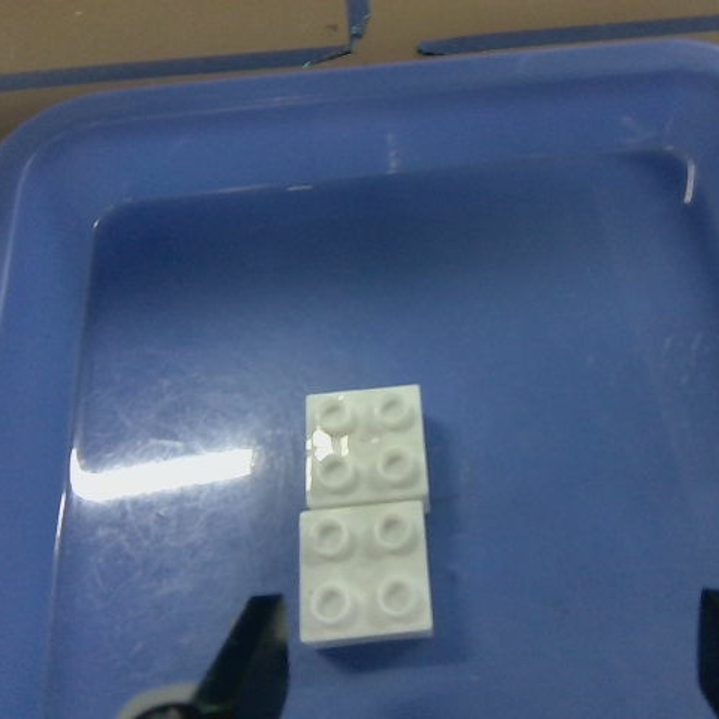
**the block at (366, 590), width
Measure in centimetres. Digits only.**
3.2

